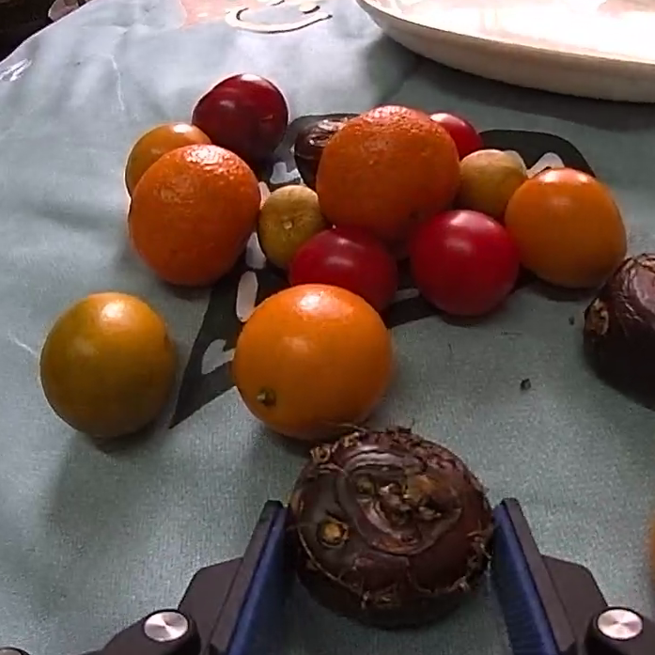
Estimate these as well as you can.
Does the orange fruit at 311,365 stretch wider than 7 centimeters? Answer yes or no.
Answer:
No.
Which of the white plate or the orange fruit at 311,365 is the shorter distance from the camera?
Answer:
The orange fruit.
